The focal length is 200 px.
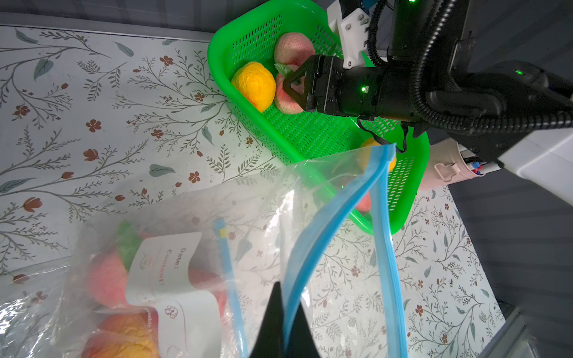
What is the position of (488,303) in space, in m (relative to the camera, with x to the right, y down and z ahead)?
(0.477, 0.277, 0.472)

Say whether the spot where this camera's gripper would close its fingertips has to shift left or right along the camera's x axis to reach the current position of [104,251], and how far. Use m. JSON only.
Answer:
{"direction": "left", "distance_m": 0.214}

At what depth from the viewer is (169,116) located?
31.1cm

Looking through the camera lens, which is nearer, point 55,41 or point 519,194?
point 55,41

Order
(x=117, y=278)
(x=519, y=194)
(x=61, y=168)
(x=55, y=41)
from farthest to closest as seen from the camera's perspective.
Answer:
(x=519, y=194) → (x=55, y=41) → (x=61, y=168) → (x=117, y=278)

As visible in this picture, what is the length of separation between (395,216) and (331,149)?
0.165m

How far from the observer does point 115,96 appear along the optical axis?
289mm

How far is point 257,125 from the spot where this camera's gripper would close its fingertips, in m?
0.202

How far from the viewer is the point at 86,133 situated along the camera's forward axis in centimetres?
26.5

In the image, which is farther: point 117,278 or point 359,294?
point 359,294

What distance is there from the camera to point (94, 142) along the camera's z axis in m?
0.266

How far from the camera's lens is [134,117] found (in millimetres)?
291

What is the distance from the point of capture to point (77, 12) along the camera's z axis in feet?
0.970

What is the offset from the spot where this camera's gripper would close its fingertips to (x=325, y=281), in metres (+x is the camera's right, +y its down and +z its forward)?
(0.065, 0.111, 0.241)

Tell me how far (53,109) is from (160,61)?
150 millimetres

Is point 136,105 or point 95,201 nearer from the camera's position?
point 95,201

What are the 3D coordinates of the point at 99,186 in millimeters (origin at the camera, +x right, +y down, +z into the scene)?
(-238, 9, 256)

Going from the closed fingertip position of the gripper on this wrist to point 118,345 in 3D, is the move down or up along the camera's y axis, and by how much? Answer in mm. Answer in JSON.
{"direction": "down", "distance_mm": 104}

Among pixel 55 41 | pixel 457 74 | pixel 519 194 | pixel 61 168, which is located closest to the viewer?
pixel 457 74

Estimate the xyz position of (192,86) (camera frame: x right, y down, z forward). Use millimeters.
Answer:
(-157, -144, 337)

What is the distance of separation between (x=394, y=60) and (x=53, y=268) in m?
0.420

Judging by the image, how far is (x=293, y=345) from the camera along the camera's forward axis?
0.061 meters

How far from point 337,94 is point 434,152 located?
0.315 meters

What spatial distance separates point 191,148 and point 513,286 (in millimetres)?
803

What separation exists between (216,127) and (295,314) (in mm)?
314

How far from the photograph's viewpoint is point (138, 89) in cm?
30.3

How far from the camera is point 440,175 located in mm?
424
